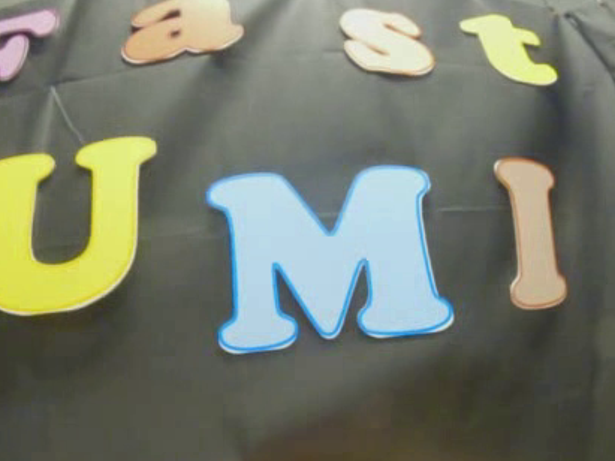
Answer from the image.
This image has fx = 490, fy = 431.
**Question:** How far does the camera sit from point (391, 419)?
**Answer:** 74.2 cm

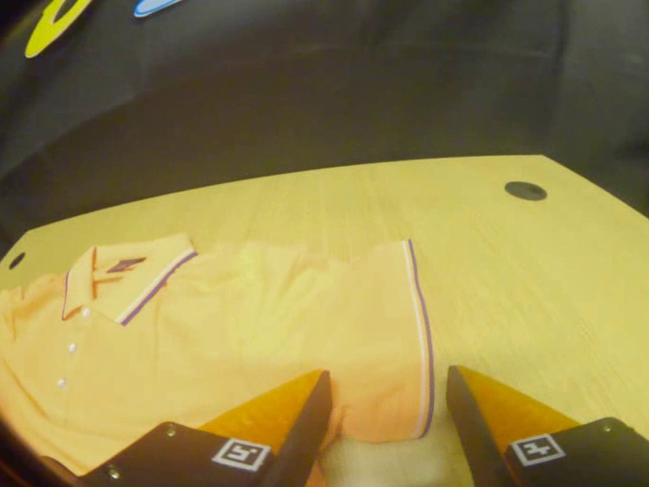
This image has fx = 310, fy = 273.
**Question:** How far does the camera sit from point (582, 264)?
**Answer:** 18.3 cm

